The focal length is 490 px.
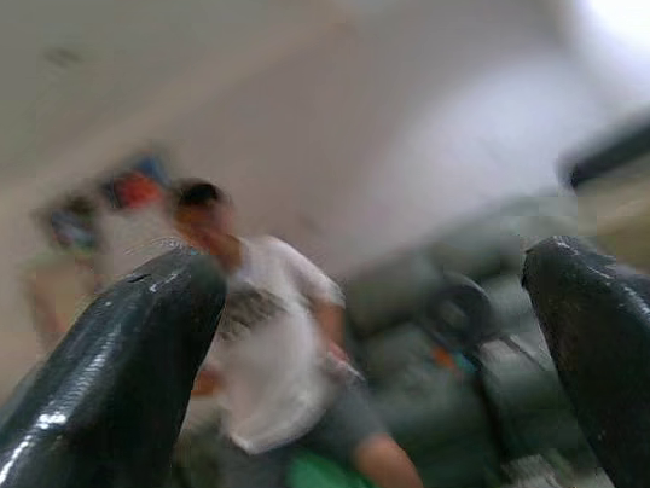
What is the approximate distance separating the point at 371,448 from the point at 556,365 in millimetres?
1058

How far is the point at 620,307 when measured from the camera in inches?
2.74

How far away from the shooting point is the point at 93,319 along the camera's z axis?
0.07 metres

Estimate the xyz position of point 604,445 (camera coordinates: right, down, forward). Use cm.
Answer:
(4.4, 3.2, 7.5)

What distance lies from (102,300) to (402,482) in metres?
1.08

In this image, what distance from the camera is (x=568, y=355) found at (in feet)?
0.28

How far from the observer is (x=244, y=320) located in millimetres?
1113

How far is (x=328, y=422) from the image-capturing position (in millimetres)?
1089

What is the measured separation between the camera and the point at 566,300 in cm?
8.3

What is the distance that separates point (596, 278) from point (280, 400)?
3.531 feet

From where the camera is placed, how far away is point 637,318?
0.218 feet

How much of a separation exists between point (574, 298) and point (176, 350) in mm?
66

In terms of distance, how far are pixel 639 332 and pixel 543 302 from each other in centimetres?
2.8

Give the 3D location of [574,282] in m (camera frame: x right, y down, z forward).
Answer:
(0.043, 0.006, 0.081)

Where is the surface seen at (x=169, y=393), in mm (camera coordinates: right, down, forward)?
(-24, 23, 76)

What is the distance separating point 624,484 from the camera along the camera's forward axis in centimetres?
7.1

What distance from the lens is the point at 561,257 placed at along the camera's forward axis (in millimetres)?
88
